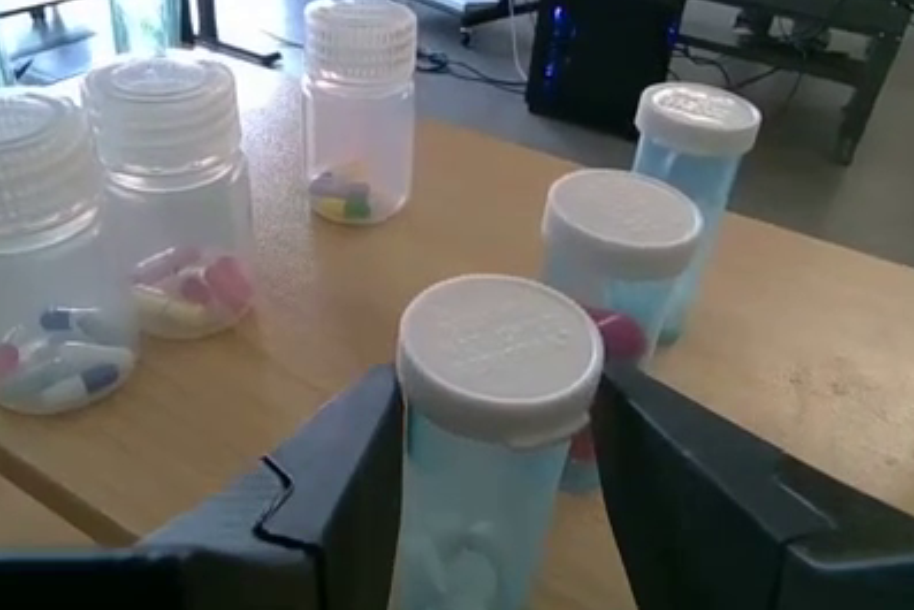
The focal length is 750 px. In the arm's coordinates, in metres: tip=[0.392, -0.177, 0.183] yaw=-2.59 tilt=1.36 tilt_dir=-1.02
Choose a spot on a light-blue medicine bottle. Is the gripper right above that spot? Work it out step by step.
Light-blue medicine bottle: pixel (482, 470)
Going straight down, the gripper lands at: (509, 390)
Offset right in the image ≈ -0.005 m
Offset up in the image ≈ -0.014 m
Image right, in the arm's axes = (cos(yaw), sin(yaw)) = (cos(-2.59), sin(-2.59)) = (-0.852, -0.524)
Image up, in the arm's axes = (-sin(yaw), cos(yaw)) = (0.524, -0.852)
Move = offset right × image right + offset up × image up = -0.005 × (-0.852, -0.524) + (-0.014) × (0.524, -0.852) = (-0.003, 0.015) m
Goal = tip + move = (0.392, -0.177) + (-0.003, 0.015) = (0.389, -0.162) m
Distance to move = √((-0.003)² + 0.015²) = 0.015 m
Lined up (within 0.02 m)? 0.015 < 0.02, so yes
